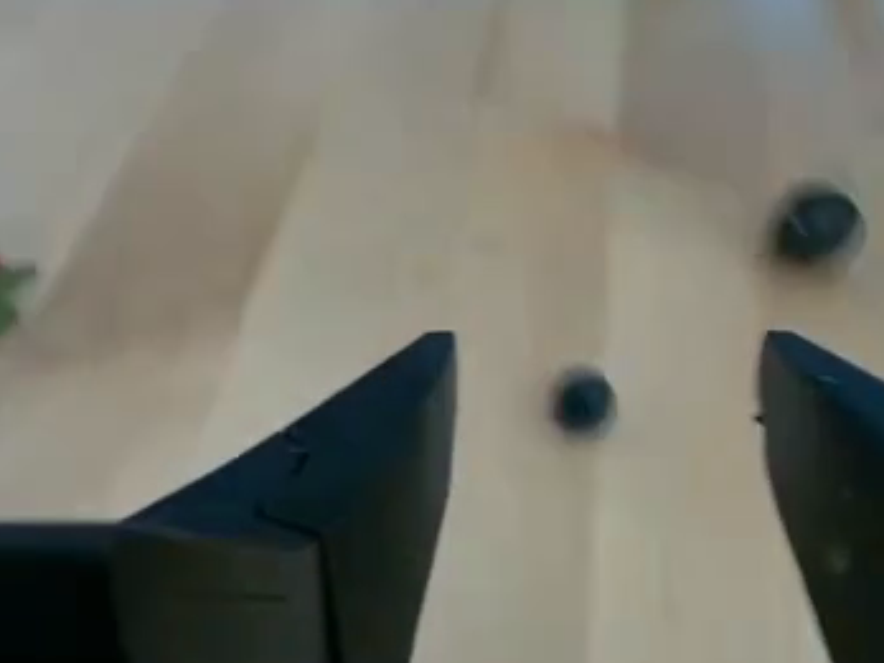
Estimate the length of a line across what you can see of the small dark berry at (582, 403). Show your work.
Physical size ≈ 1.6 cm
Edge pixels: (582, 367), (582, 433)
Size in pixels = 433 − 367 = 66 px
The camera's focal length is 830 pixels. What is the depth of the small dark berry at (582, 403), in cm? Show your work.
Depth = focal length × physical size / size in pixels = 830 × 1.6 / 66 = 20.1 cm
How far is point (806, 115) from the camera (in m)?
0.299
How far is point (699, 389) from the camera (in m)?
0.219
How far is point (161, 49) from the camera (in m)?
0.262
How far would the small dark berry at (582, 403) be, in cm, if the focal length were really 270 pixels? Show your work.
Depth = focal length × physical size / size in pixels = 270 × 1.6 / 66 = 6.5 cm
